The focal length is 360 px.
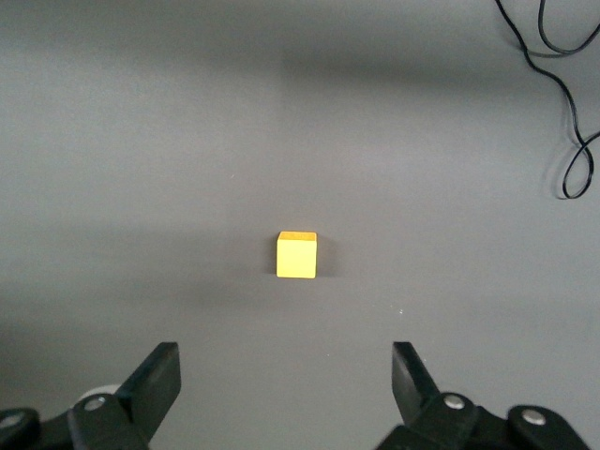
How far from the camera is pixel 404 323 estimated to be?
21.06 inches

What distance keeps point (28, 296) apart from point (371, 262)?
0.507m

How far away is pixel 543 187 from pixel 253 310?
44.2 cm

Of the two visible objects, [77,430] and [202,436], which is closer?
[77,430]

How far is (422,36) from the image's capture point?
1.505ft

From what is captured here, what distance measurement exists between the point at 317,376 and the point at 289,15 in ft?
1.663

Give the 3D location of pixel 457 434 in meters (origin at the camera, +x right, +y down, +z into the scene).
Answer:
(0.039, 0.053, 0.091)

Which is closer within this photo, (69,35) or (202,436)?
(69,35)

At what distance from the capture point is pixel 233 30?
459 millimetres

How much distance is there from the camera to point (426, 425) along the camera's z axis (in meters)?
0.095

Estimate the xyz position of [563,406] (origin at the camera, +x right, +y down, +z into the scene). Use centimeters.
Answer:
(40.7, 28.1, 56.1)

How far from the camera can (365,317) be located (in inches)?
20.99

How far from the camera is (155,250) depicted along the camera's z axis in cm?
51.6

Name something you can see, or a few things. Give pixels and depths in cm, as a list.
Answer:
- yellow block (295, 254): 46.5 cm

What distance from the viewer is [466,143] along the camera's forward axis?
0.484 meters

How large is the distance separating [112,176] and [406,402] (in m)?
0.492

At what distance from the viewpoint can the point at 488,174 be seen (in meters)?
0.492

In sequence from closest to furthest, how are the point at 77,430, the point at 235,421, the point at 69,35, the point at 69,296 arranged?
the point at 77,430, the point at 69,35, the point at 69,296, the point at 235,421
